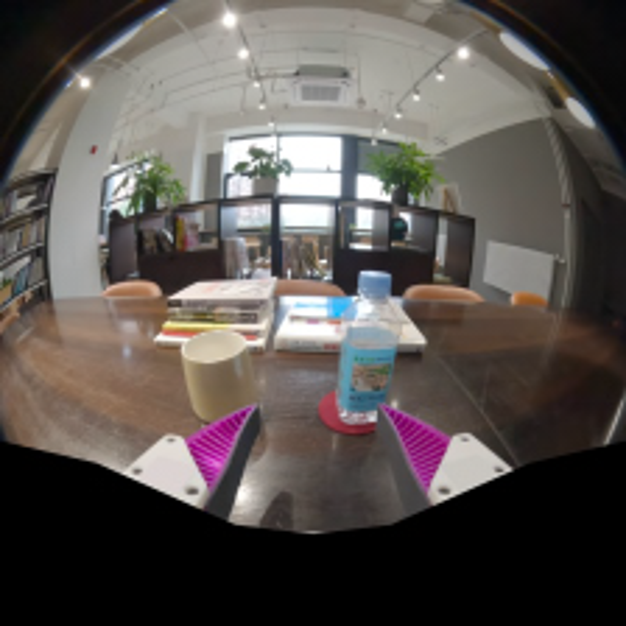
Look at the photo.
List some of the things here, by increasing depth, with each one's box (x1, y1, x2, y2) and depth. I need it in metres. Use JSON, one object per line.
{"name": "clear plastic water bottle", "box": [335, 271, 402, 425], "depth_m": 0.227}
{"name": "beige mug", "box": [182, 330, 260, 422], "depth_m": 0.235}
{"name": "red round coaster", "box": [319, 391, 377, 436], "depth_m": 0.290}
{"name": "book", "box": [154, 333, 268, 352], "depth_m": 0.425}
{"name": "book", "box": [168, 277, 277, 310], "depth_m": 0.534}
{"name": "orange chair", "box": [101, 279, 162, 299], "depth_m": 0.843}
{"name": "orange chair", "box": [402, 285, 483, 302], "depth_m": 0.862}
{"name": "orange chair", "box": [277, 279, 347, 296], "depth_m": 0.864}
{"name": "green potted plant", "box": [115, 154, 184, 215], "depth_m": 1.376}
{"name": "green potted plant", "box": [369, 143, 444, 204], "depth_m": 1.457}
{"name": "green potted plant", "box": [232, 145, 293, 196], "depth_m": 1.566}

